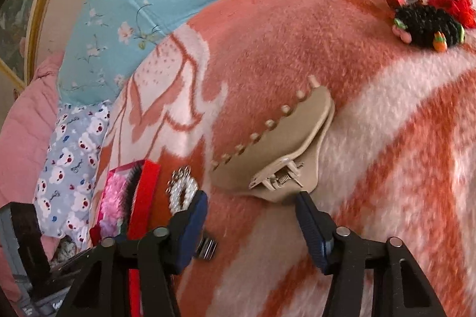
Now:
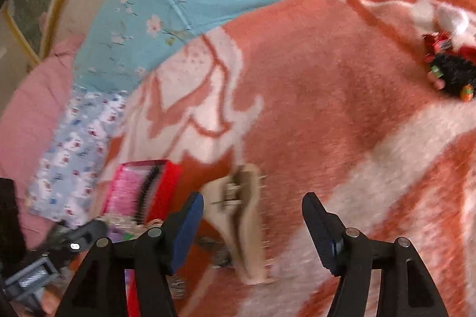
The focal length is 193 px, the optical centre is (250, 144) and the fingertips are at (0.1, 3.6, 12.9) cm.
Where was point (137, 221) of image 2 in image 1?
[125, 222]
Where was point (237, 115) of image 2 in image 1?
[206, 105]
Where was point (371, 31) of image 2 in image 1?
out of view
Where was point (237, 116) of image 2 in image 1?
[206, 106]
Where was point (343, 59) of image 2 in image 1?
[301, 31]
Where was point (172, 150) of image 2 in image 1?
[152, 149]
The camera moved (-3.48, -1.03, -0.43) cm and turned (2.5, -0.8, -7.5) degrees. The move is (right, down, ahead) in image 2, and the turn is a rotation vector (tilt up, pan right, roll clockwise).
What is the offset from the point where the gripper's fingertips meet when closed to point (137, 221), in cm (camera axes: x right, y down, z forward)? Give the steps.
Same point in image 1: (125, 222)
Lens distortion: too large to triangulate
Estimated depth ≈ 23.8 cm
Right of the camera ≈ -17.2 cm
Down from the camera ≈ 11.5 cm
From the fingertips = (right, down, depth) − fingertips = (-17.2, 11.5, 23.8) − (0.1, 3.6, 12.9) = (-17.3, 7.9, 10.9) cm
Would the fingertips close on that exact spot? no
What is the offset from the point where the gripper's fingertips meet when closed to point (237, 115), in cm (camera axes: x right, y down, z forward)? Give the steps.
Same point in image 1: (206, 105)
Lens distortion: small
Corrected for the turn = (206, 105) rotated by (-2.5, 0.8, 7.5) degrees = (214, 109)
Parallax in x = 214 − 237 = -23 px
Pixels from centre = 214 − 250 = -36 px
Depth = (focal length × move right − pixels from centre × move ahead) ÷ parallax = (193 × (-3.48) − (-36) × (-0.43)) ÷ (-23) = (-671.64 − 15.48) ÷ (-23) = -687.12 ÷ (-23) = 29.9 cm
Right of the camera = (x − centre x) × depth ÷ focal length = (237 − 250) × 29.9 ÷ 193 = -2.0 cm
Down from the camera = (y − centre y) × depth ÷ focal length = (115 − 144) × 29.9 ÷ 193 = -4.5 cm
From the fingertips = (right, down, depth) − fingertips = (-2.0, -4.5, 29.9) − (0.1, 3.6, 12.9) = (-2.1, -8.1, 17.0) cm
Would the fingertips close on that exact spot? no
